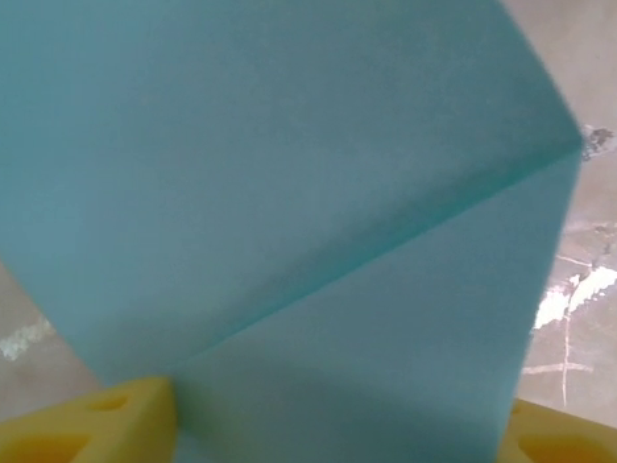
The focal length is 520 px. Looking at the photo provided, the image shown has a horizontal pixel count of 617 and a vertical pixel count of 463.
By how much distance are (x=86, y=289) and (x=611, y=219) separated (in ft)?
0.338

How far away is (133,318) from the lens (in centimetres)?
9.7

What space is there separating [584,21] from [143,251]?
9.6cm

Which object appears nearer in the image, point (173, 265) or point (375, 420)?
point (375, 420)

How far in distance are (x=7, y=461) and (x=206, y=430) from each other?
1.23 inches

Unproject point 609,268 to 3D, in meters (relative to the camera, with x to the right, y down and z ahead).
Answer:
(0.060, 0.007, 0.105)

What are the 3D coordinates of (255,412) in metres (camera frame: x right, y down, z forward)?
(-0.009, 0.029, 0.083)

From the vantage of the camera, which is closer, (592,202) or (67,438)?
(67,438)

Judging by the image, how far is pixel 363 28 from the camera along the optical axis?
0.314 feet

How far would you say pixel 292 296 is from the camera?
94mm

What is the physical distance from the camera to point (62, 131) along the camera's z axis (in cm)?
9.3

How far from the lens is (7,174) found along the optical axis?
0.093 meters

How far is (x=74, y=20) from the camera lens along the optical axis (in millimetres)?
92

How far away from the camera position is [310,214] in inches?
3.67

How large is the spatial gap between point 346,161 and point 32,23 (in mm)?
62

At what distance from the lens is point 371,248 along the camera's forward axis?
0.297 feet

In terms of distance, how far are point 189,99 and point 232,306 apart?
0.128 feet

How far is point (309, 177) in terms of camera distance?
0.094 metres

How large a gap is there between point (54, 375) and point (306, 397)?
0.052 m

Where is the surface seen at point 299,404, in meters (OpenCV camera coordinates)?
(-0.001, 0.026, 0.079)

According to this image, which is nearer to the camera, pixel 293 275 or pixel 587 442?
pixel 587 442
